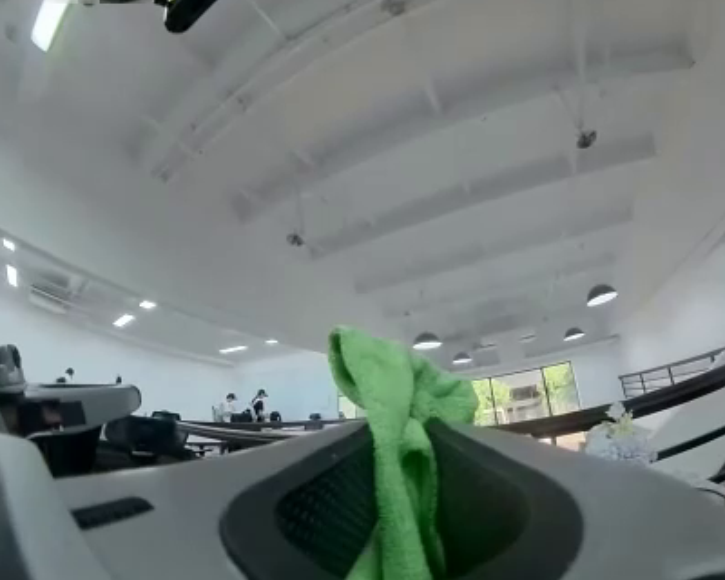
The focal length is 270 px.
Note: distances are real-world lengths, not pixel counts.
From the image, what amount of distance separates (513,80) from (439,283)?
3962 millimetres

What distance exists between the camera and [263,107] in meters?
2.296

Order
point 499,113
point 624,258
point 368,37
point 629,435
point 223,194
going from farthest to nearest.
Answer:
1. point 624,258
2. point 223,194
3. point 499,113
4. point 368,37
5. point 629,435

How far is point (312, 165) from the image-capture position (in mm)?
3024

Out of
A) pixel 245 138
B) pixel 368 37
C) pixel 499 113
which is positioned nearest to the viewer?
pixel 368 37

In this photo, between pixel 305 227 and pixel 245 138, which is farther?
pixel 305 227

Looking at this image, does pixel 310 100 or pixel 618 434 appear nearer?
pixel 618 434

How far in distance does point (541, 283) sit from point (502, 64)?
4788mm

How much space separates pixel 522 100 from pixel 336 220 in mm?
2931

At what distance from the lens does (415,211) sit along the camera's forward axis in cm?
385.8

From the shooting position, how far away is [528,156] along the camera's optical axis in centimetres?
285.5

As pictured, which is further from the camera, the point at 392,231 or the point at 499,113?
the point at 392,231

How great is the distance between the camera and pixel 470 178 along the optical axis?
129.52 inches

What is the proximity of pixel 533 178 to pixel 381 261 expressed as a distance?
2940 millimetres

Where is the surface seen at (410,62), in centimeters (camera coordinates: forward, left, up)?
(193.2, -36.1, 198.8)

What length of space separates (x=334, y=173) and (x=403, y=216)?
138.6 cm

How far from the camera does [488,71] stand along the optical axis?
1.917 m

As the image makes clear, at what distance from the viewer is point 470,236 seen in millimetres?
4308

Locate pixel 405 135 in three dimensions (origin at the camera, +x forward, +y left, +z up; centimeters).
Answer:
(253.9, -40.5, 159.5)

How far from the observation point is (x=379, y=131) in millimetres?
2635

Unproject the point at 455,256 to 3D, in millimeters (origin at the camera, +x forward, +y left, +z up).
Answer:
(4809, -1722, 629)

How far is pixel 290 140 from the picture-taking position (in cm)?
270.3

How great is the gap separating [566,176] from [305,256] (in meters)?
4.361
